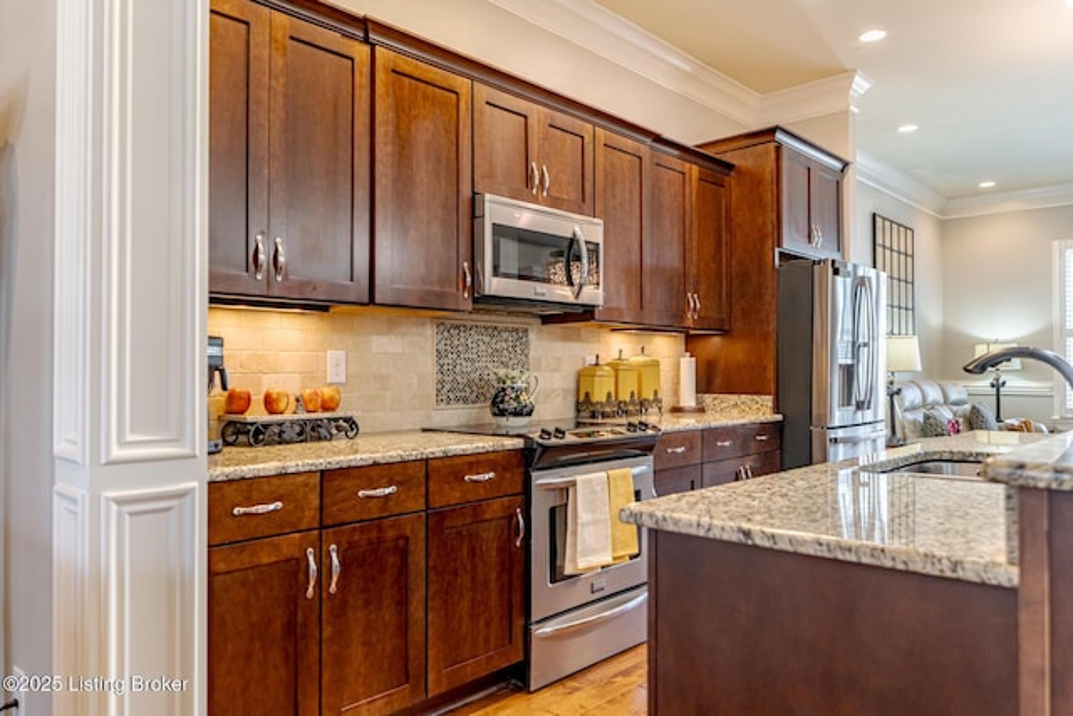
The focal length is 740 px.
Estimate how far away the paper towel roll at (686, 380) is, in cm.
442.6
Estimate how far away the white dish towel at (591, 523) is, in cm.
283.8
